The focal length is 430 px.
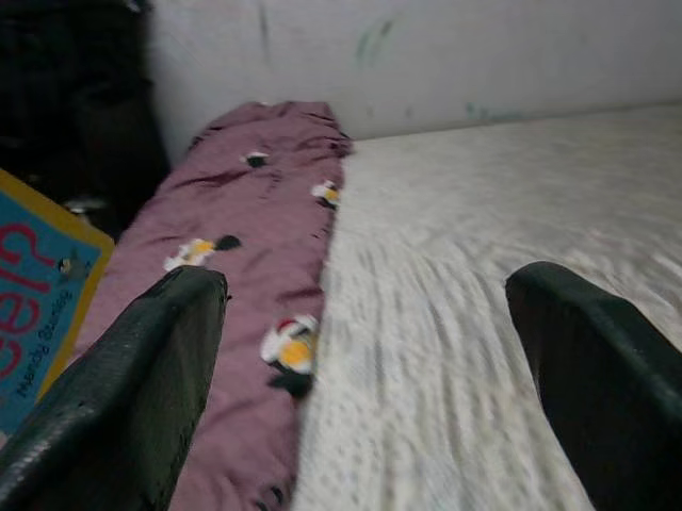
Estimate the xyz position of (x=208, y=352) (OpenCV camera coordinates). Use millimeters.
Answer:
(-28, 21, 91)

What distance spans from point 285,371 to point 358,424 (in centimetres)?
10.5

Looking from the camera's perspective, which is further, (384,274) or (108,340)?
(384,274)

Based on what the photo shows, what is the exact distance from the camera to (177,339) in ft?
0.235

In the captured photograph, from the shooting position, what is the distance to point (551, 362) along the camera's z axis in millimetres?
86

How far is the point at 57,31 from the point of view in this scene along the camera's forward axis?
2.990ft

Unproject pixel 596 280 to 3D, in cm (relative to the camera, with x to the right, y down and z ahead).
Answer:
(34.5, 3.8, 58.9)

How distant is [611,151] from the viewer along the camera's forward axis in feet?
3.276

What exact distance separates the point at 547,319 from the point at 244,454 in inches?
14.98

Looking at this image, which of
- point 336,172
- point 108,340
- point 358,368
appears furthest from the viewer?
point 336,172

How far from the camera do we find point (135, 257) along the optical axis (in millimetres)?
823

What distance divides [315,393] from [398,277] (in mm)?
244

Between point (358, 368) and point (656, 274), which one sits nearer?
point (358, 368)

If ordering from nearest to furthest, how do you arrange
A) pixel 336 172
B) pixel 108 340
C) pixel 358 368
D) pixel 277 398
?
pixel 108 340 < pixel 277 398 < pixel 358 368 < pixel 336 172

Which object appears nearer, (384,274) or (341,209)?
(384,274)

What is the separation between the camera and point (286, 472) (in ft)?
1.281

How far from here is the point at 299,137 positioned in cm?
119.0

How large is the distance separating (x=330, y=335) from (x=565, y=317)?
501 millimetres

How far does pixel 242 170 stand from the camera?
1081 mm

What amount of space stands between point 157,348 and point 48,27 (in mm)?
1130

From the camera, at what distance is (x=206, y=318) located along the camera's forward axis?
0.089m

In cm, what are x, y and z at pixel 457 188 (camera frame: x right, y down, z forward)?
(24.5, -13.5, 92.3)

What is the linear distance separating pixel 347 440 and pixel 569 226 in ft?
1.750
